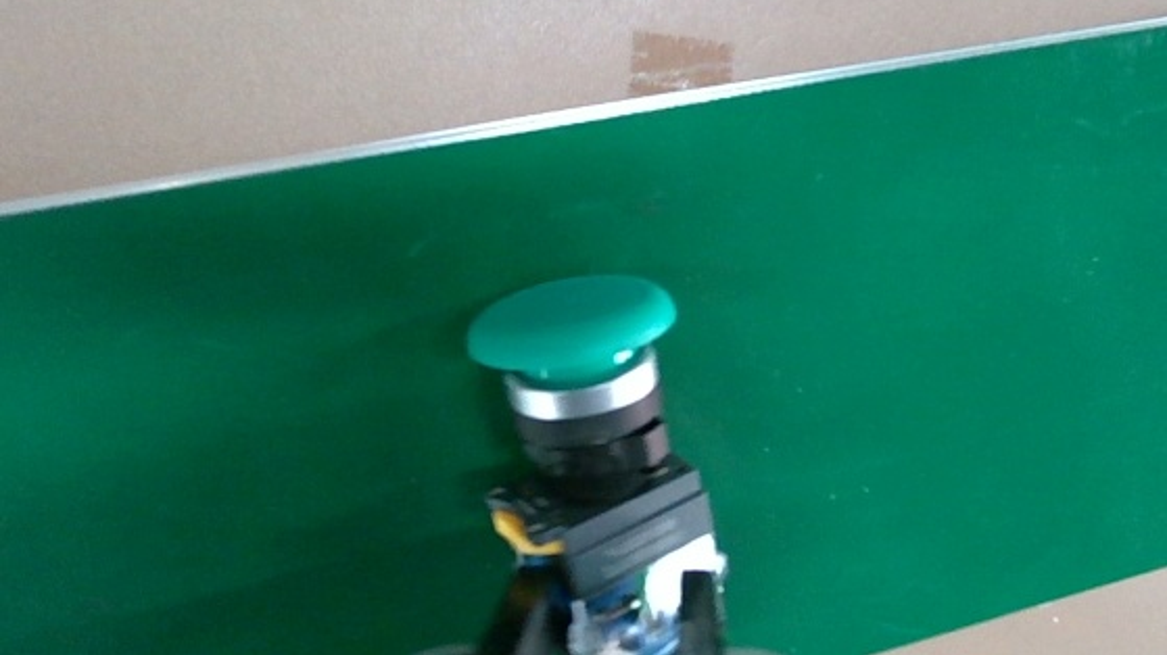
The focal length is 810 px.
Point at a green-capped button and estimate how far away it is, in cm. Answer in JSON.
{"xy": [573, 332], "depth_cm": 14.6}
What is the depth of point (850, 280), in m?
0.181
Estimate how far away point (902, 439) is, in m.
0.196
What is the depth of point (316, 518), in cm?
16.9
